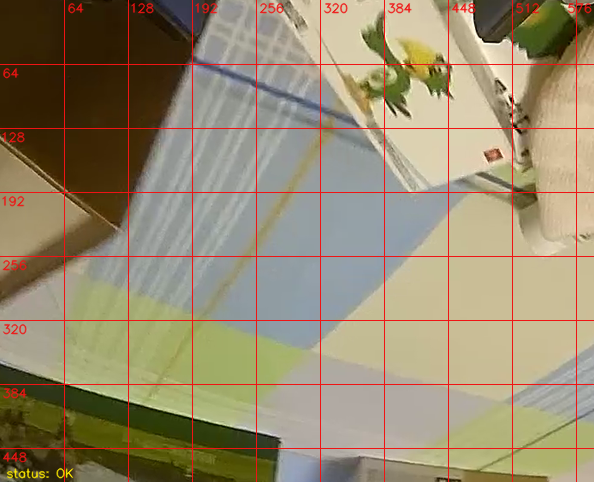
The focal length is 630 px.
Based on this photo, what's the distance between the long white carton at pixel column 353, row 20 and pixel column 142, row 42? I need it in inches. 2.2 inches.
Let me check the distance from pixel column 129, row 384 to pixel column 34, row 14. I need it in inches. 15.1 inches.
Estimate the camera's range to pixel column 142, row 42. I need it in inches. 6.3 inches.
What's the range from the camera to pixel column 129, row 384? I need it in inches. 18.7 inches.
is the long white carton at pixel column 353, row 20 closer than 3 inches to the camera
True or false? False.
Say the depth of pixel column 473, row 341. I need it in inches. 14.7 inches.
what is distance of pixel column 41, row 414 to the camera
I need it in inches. 18.6 inches.
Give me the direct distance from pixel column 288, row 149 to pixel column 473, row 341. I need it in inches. 7.0 inches.
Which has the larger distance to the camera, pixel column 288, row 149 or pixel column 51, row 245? Pixel column 288, row 149.
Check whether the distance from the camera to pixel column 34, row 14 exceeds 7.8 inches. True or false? False.
